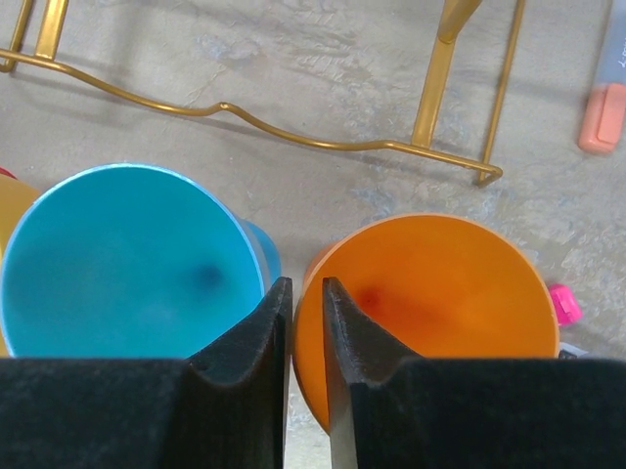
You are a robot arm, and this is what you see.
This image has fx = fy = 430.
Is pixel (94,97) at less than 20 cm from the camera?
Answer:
no
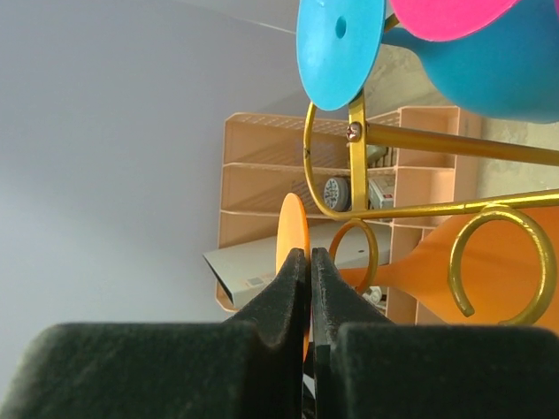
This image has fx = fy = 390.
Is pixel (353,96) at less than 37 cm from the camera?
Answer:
yes
